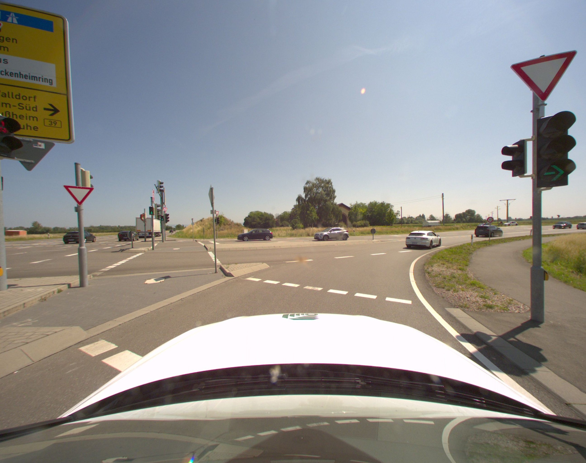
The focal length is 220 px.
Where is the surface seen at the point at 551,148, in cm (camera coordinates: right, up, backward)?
(418, 132, -360)

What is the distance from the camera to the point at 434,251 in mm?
15376

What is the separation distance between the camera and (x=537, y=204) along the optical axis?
388 centimetres

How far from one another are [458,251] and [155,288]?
17.6 metres

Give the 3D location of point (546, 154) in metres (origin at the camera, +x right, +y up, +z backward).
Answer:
(4.02, 1.20, -3.53)

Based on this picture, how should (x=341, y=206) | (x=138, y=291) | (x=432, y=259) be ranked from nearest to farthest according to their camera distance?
1. (x=138, y=291)
2. (x=432, y=259)
3. (x=341, y=206)

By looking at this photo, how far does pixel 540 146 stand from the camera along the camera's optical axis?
3655 mm

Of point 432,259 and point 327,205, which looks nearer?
point 432,259

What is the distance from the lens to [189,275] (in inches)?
287

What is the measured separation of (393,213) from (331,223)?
62.9 feet

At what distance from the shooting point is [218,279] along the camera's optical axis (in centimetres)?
670

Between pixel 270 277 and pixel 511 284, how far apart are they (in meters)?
7.68

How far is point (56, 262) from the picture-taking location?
34.0ft

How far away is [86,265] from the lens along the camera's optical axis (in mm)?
9494

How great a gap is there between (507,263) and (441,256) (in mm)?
2971

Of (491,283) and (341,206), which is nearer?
(491,283)

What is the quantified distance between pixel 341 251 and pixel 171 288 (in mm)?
11316

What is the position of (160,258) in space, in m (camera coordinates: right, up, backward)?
(-7.31, -1.50, -11.74)

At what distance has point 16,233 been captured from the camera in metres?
44.7

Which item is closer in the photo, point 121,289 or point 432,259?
point 121,289

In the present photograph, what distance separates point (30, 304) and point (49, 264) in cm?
786

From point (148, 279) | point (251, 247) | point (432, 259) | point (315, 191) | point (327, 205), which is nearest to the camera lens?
point (148, 279)

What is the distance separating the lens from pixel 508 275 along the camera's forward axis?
27.8ft
